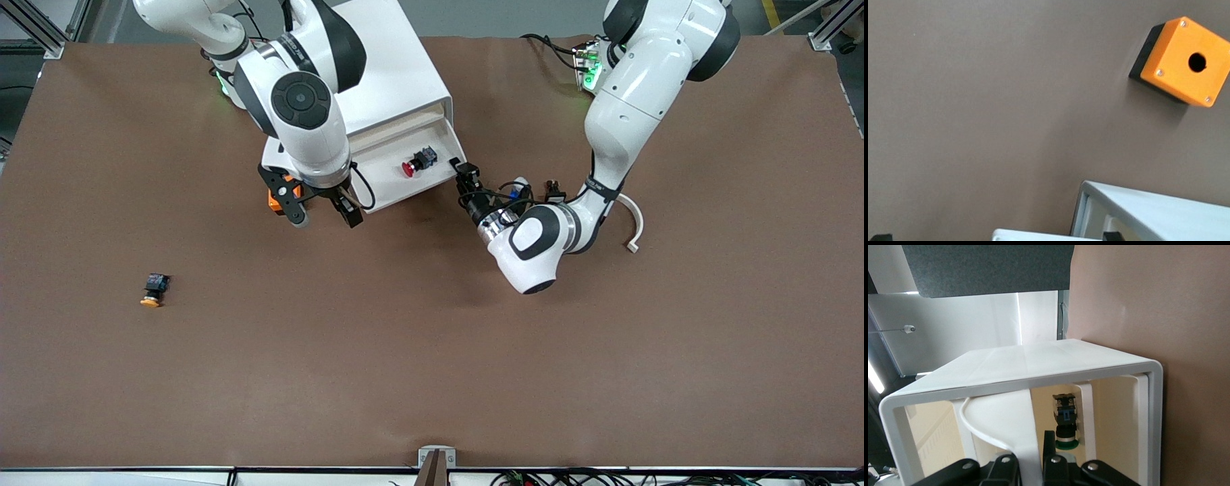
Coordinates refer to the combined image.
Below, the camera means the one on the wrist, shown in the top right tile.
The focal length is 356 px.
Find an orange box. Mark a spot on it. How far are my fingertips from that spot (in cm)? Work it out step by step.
Where the fingertips would meet: at (998, 239), depth ≈ 16.4 cm
Orange box: at (1184, 62), depth ≈ 37.7 cm
Forward = object depth - fingertip depth = 37.7 - 16.4 = 21.3 cm
Right of the fingertips ≈ 18.5 cm
Down from the fingertips ≈ -11.1 cm
Total distance = √(forward² + right² + down²) = √(21.3² + 18.5² + (-11.1)²) = 30.3 cm
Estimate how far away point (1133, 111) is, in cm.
43.8
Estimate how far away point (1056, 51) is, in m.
0.419
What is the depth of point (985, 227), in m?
0.425
